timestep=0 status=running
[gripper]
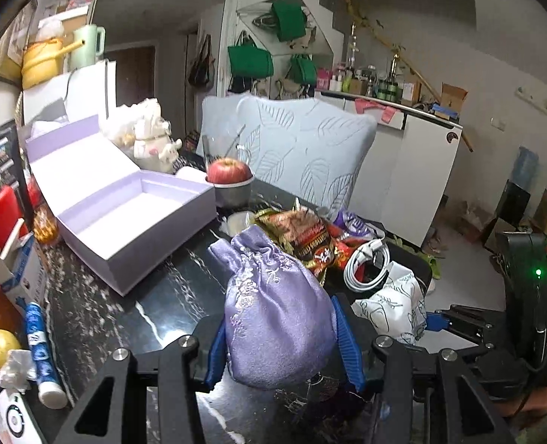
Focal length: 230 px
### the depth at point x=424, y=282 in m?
0.28

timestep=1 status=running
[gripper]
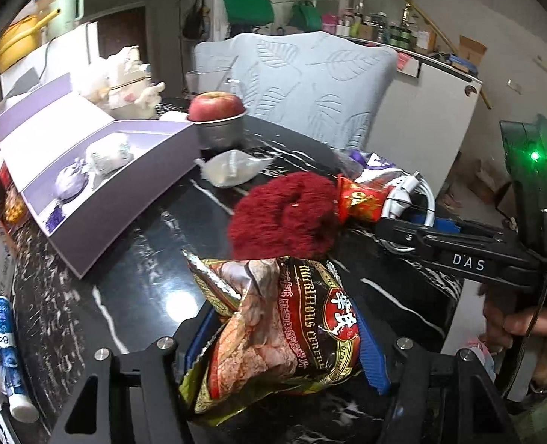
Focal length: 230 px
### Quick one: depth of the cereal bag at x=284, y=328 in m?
0.09

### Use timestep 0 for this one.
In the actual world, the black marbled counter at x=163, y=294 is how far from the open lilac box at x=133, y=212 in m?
0.23

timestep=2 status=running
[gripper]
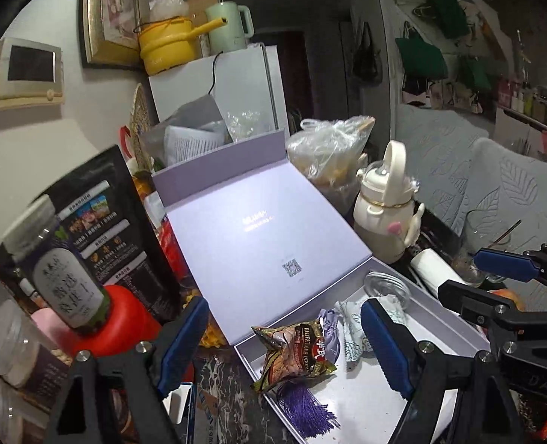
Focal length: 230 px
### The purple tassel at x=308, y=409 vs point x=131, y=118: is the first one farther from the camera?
No.

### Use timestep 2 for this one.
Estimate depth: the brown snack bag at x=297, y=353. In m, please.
0.20

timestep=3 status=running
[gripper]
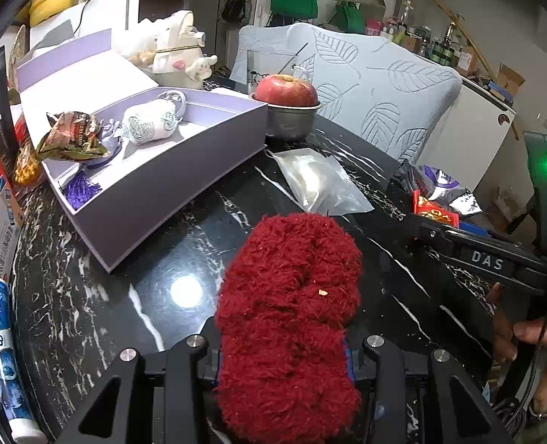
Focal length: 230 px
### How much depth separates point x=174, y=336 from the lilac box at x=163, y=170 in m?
0.04

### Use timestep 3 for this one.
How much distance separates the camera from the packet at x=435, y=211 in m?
0.18

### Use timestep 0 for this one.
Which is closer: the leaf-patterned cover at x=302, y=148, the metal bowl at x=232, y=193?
metal bowl

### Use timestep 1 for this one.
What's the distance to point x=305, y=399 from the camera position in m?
0.11

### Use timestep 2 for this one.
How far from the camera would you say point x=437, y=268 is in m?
0.29

